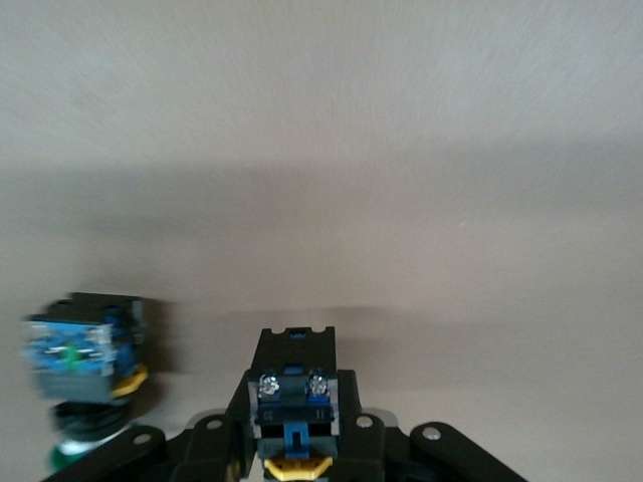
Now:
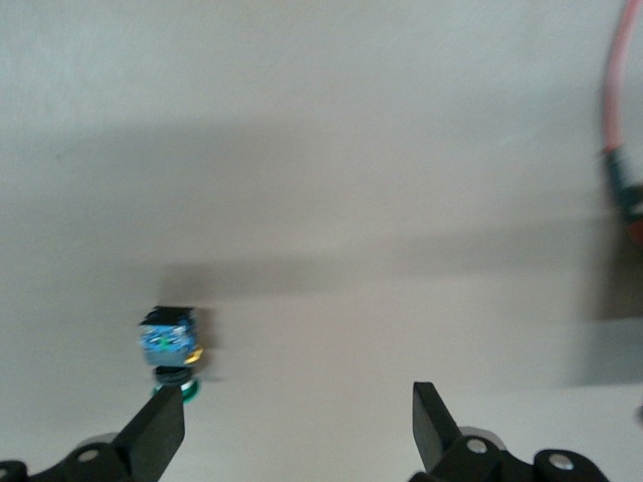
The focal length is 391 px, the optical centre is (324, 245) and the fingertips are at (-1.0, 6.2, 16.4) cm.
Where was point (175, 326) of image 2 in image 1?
[93, 326]
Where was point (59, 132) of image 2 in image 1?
out of view
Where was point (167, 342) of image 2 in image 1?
[77, 356]
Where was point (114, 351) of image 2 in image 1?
out of view
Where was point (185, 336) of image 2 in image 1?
[111, 345]
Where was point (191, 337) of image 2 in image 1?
[125, 350]
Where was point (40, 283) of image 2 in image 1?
out of view
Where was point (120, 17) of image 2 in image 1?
out of view
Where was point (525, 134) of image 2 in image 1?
out of view
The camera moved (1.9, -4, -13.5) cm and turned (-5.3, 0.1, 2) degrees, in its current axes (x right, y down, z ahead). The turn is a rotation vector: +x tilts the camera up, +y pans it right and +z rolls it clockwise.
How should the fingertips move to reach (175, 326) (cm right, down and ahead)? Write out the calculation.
In image 1: (93, 326)
Lens distortion: small
Without the rotation = (93, 326) rotated by (5.3, -0.1, -2) degrees = (98, 297)
Disparity in x = 98 - 175 = -77 px
Pixels from centre = 98 - 324 = -226 px
Depth = (focal length * move right - pixels from centre * move ahead) / disparity = (391 * 1.9 - (-226) * (-13.5)) / (-77) = (742.9 - 3051) / (-77) = -2308.1 / (-77) = 30.0 cm
Right of the camera ≈ -11.6 cm
Down from the camera ≈ 6.3 cm
Offset = (right, down, depth) - fingertips = (-11.6, 6.3, 30.0) - (-1.0, 6.2, 16.4) = (-10.6, 0.1, 13.6) cm
Is that point where the fingertips would close? no
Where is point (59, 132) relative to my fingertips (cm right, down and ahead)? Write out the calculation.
In image 1: out of view, so can't triangulate
Estimated depth ≈ 26.5 cm
Right of the camera ≈ -18.2 cm
Down from the camera ≈ -7.8 cm
Offset = (right, down, depth) - fingertips = (-18.2, -7.8, 26.5) - (-1.0, 6.2, 16.4) = (-17.2, -14.0, 10.1) cm
Is that point where the fingertips would close? no
